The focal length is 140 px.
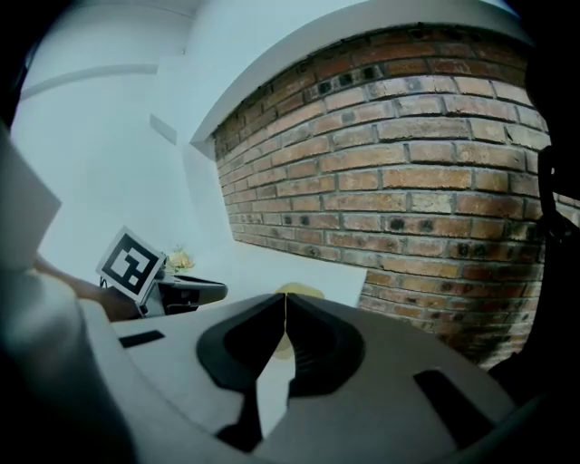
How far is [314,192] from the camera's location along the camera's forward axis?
1.402 feet

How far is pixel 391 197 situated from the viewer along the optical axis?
0.972ft

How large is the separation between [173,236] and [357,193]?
940 mm

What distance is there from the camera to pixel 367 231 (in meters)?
0.362

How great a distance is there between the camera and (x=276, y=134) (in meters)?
0.441

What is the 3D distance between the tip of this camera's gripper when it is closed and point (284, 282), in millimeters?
324

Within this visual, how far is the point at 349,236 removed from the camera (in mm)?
401

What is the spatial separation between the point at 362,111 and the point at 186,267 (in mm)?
886

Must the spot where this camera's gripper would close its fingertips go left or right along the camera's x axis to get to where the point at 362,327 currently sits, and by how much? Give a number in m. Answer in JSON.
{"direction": "right", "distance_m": 0.045}

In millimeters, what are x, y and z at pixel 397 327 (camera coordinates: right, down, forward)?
(57, 52, 52)

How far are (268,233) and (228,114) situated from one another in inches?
25.97

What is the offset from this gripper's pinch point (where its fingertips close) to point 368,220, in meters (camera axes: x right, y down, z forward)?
(0.228, -0.078, 0.246)

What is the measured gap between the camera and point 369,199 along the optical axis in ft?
1.097

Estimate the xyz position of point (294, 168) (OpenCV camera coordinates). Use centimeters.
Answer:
(1.6, -21.1, 44.6)

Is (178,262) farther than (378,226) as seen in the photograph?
Yes

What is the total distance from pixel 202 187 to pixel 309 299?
2.872 feet

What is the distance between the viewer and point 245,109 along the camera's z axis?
48.4 centimetres

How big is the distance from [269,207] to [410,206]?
494 millimetres

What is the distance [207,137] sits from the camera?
64.1 cm

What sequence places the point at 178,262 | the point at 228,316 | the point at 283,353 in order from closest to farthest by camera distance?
the point at 228,316 → the point at 283,353 → the point at 178,262

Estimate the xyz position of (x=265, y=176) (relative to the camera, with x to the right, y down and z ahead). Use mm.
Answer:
(-96, -219, 537)

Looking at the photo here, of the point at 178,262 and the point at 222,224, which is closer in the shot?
the point at 178,262

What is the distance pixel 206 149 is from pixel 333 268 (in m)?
0.946

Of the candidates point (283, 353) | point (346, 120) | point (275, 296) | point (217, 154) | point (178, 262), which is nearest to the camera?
point (275, 296)

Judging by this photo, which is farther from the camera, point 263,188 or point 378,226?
point 263,188

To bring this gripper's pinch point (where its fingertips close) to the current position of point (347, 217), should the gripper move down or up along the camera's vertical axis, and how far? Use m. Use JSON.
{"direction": "up", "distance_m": 0.090}

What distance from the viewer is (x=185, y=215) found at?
693mm
